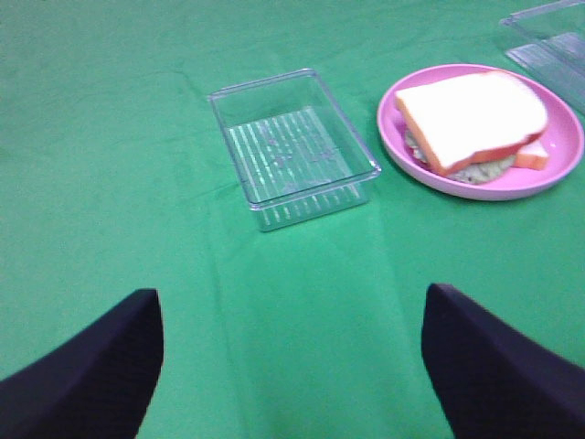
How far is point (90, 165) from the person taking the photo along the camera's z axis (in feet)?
1.729

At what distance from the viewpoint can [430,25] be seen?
691mm

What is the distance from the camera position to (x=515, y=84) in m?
0.486

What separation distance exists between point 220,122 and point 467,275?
29.5cm

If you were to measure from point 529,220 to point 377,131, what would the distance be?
0.624 feet

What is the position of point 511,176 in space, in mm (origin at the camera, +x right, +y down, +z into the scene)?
(230, -24, 473)

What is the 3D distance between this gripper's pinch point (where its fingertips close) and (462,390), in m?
0.044

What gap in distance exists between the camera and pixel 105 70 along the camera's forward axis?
65.6 centimetres

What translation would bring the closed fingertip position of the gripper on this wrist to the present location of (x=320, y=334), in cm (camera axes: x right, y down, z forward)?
(2.5, 8.0, 25.6)

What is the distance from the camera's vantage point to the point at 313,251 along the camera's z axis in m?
0.431

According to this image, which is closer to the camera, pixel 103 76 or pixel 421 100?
pixel 421 100

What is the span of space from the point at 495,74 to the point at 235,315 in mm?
377

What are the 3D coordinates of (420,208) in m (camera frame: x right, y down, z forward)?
(0.131, 0.009, 0.458)

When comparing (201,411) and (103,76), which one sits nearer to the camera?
(201,411)

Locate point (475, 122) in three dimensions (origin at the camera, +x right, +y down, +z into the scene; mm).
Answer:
(192, -80, 470)

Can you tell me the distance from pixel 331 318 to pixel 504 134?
256 millimetres

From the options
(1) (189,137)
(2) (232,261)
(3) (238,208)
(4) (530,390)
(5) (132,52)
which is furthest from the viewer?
(5) (132,52)

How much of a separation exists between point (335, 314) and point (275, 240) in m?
0.096

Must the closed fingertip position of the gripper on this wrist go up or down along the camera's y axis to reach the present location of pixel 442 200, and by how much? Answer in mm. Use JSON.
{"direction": "up", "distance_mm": 31}

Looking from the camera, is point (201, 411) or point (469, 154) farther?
point (469, 154)

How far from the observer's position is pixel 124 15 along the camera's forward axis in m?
0.767

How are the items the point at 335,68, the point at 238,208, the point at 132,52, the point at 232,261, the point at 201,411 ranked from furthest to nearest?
1. the point at 132,52
2. the point at 335,68
3. the point at 238,208
4. the point at 232,261
5. the point at 201,411

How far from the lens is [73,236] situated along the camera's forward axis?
0.459 m

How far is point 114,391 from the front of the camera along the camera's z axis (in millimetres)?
91

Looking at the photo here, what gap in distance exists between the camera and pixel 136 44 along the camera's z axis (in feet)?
2.302

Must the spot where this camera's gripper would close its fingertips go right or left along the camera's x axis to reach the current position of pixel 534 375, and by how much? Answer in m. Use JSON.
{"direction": "right", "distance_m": 0.041}

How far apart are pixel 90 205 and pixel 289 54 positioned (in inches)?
13.81
